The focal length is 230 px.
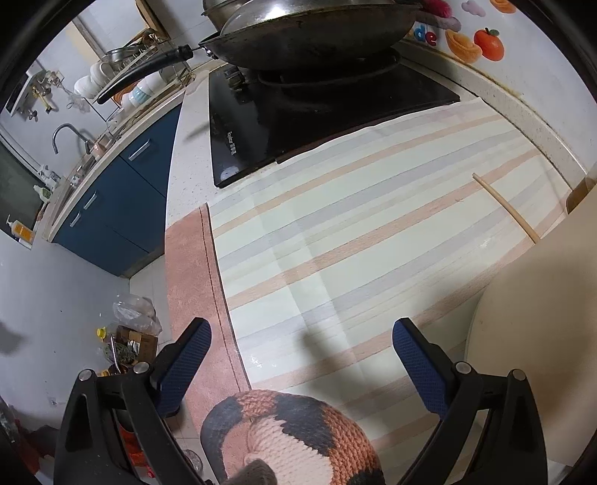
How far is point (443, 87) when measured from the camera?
242 mm

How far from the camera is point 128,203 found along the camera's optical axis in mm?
920

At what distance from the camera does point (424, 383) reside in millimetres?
70

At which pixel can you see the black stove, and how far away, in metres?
(298, 123), 0.270 metres

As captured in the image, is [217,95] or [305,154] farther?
[217,95]

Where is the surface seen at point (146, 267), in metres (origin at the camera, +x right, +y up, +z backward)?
(-1.096, -0.109, -1.388)

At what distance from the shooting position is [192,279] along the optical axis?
0.22 metres

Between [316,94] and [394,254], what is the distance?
0.27 metres

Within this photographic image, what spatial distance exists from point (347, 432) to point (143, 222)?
1.34 metres

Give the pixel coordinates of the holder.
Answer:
[533,335]

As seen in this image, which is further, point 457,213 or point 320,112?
point 320,112

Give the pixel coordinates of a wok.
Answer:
(309, 33)

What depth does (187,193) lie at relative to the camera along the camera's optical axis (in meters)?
0.28

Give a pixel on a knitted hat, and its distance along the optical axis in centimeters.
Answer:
(291, 440), 13.7 centimeters

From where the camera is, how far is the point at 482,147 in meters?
0.19

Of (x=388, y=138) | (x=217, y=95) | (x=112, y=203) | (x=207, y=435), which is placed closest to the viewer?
(x=207, y=435)

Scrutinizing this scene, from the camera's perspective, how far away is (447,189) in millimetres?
182

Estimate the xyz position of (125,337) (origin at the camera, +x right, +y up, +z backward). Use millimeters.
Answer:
(-995, -490, -969)

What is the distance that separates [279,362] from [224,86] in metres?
0.58

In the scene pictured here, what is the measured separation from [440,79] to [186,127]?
506mm

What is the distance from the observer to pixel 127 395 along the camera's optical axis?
0.151 feet
